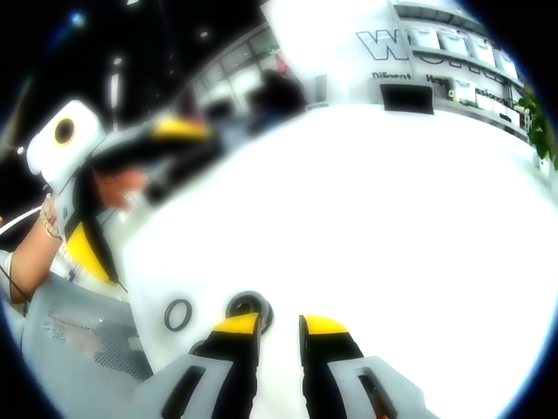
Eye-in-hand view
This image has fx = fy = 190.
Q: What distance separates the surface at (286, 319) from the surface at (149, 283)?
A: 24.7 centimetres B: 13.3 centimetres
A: A
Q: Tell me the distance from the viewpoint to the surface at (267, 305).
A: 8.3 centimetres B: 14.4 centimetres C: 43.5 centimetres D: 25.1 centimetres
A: B
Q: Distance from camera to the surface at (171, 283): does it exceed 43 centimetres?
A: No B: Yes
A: A
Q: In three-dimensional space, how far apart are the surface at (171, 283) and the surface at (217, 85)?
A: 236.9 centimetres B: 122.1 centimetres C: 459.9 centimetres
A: C
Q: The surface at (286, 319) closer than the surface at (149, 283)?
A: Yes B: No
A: A
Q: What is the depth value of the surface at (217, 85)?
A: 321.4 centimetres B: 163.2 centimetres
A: A
